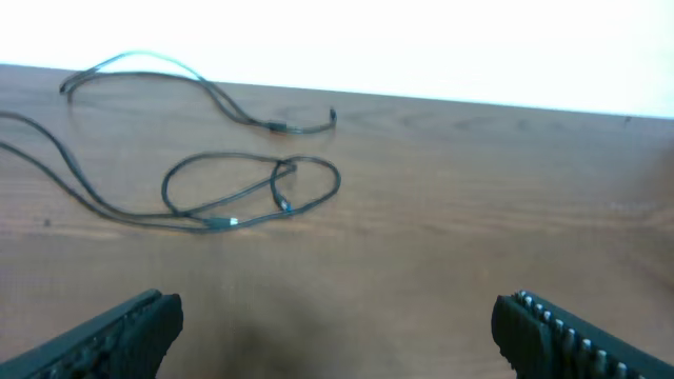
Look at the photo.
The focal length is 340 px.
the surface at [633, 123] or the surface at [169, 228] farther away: surface at [633, 123]
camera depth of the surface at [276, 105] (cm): 54.4
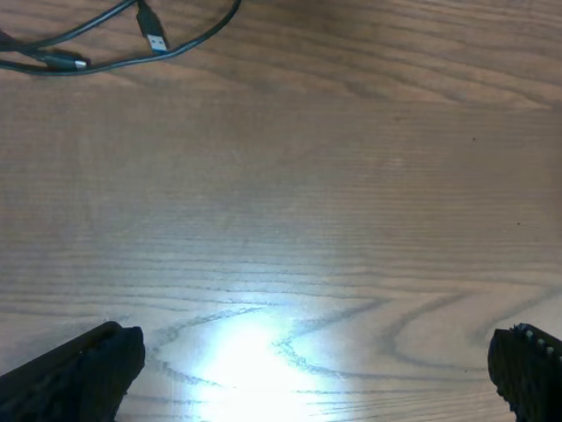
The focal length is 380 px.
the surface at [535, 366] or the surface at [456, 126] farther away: surface at [456, 126]
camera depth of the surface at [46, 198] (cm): 30.5
